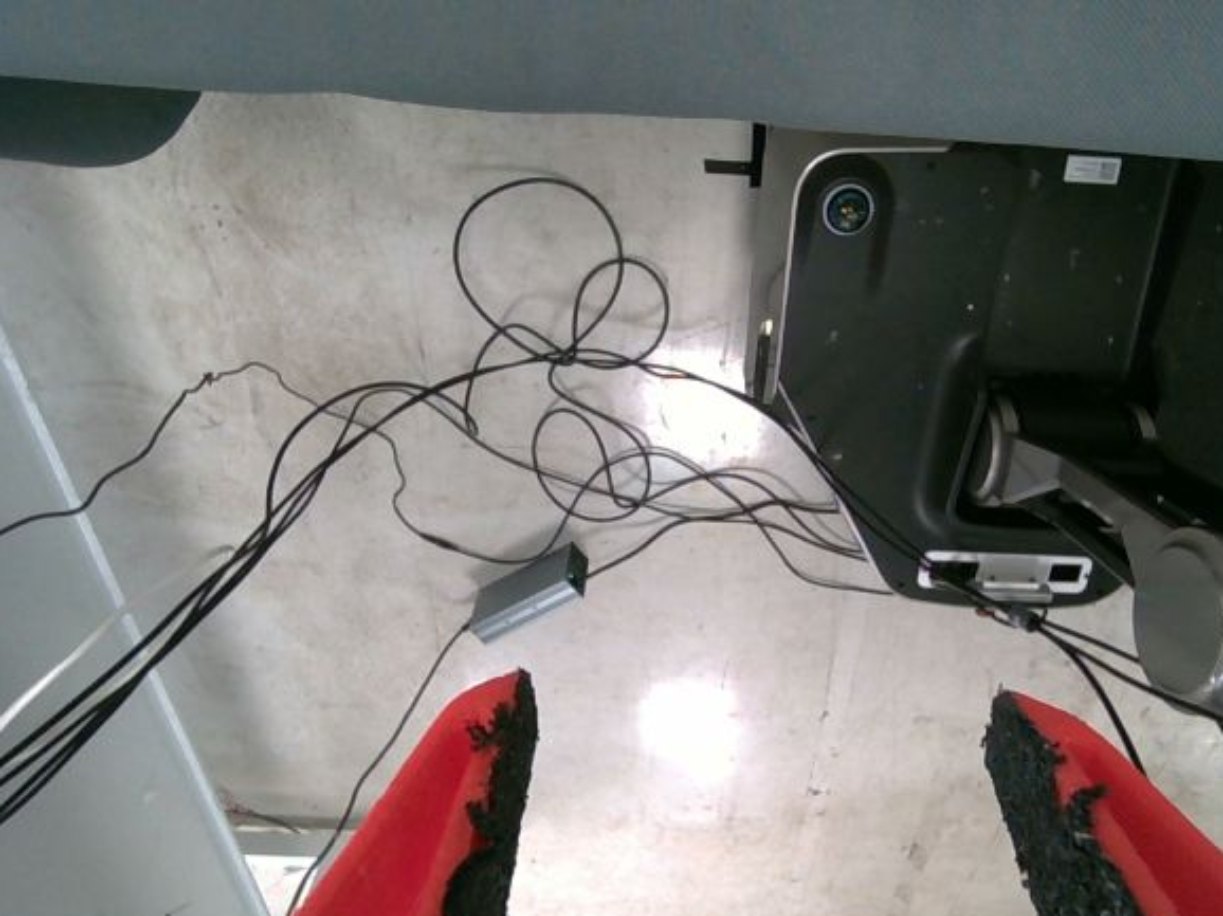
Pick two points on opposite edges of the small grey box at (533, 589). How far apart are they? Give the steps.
True span ≈ 21.7 cm
Endpoints: (471, 621), (587, 563)
Span in the image = √((587 − 471)² + (621 − 563)²) = 130 px
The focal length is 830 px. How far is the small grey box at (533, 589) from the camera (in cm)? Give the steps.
Distance from the camera = focal length × true span / span in the image = 830 × 21.7 / 130 = 138.5 cm
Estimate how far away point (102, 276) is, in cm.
110.6
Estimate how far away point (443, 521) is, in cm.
135.6
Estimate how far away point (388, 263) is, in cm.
109.8
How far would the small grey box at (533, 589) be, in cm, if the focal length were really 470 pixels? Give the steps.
Distance from the camera = focal length × true span / span in the image = 470 × 21.7 / 130 = 78.5 cm
